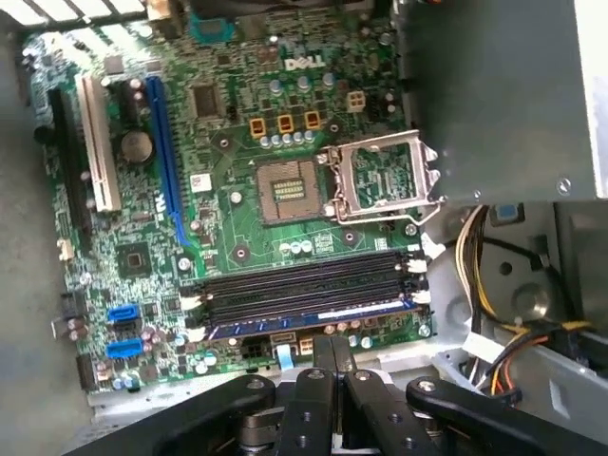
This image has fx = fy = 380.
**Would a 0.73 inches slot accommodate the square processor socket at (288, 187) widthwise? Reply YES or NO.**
NO

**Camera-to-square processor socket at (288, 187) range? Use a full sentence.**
The square processor socket at (288, 187) lies at roughly 10.0 inches from the camera.

